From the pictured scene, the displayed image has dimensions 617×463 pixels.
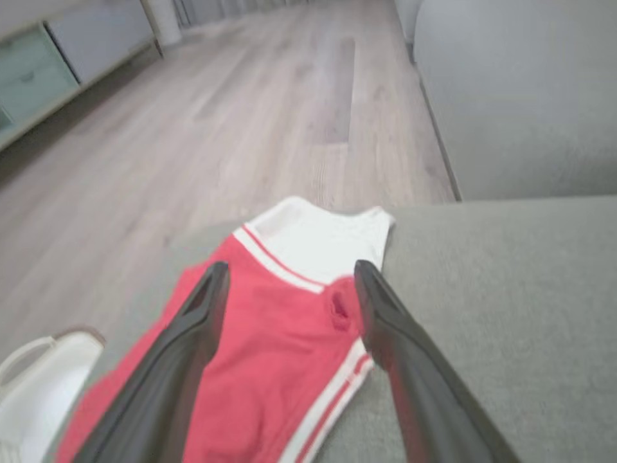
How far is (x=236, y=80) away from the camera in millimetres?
1744

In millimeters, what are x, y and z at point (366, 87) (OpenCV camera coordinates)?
(253, -633, 1414)

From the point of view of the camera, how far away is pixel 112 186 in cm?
116.3

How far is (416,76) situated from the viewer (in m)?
1.408

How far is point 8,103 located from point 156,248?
1.162 m

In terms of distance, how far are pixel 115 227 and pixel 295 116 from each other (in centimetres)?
80.7

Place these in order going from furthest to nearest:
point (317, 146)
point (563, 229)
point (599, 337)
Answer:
point (317, 146), point (563, 229), point (599, 337)

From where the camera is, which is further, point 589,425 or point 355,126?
point 355,126

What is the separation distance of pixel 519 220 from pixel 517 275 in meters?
0.070

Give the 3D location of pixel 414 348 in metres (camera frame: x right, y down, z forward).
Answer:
(0.025, 0.027, 0.073)

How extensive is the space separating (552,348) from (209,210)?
91.3 cm

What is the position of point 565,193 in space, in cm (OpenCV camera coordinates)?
(32.1, -4.7, 40.3)

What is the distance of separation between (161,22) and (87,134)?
1.465 metres

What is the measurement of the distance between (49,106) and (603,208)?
80.60 inches

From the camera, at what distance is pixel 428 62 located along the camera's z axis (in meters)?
1.001

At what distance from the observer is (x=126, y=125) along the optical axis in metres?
1.553

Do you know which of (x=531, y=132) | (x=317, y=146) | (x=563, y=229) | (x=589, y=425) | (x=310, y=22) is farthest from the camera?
(x=310, y=22)

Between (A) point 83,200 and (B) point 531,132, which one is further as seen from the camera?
(A) point 83,200

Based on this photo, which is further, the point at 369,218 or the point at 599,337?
the point at 369,218

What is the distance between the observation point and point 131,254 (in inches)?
34.89

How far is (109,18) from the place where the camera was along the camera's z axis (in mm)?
1839

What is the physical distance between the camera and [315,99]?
1.403m

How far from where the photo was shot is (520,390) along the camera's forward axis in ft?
0.558
